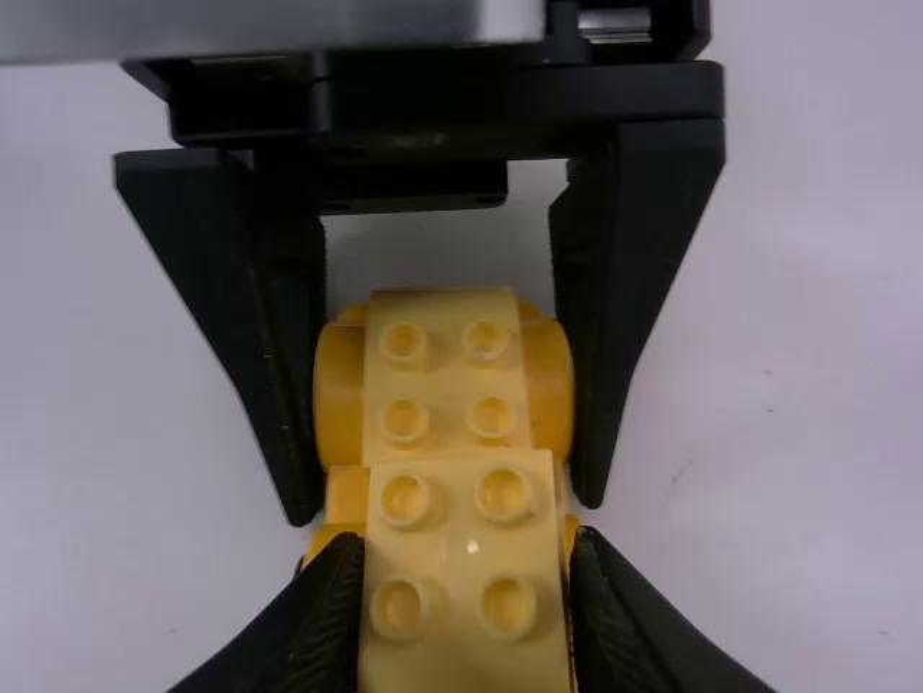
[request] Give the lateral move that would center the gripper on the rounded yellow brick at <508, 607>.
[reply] Looks like 0.6 centimetres right.
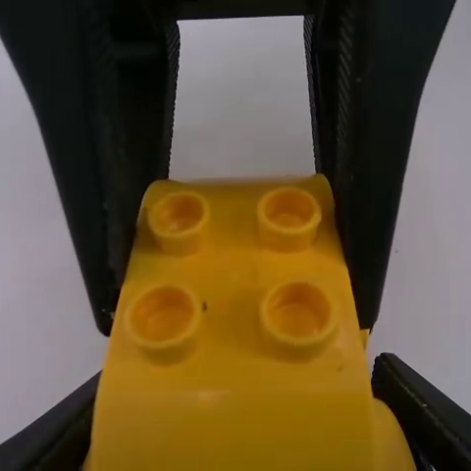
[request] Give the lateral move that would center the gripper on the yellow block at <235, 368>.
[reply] Looks like 0.3 centimetres left.
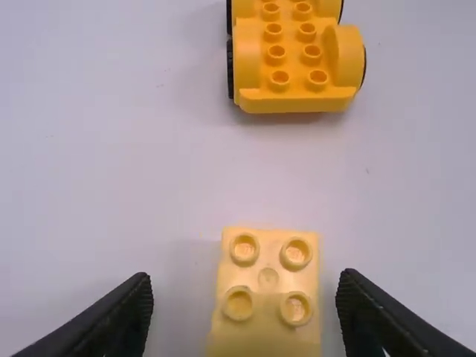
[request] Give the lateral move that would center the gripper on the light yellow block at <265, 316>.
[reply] Looks like 0.5 centimetres right.
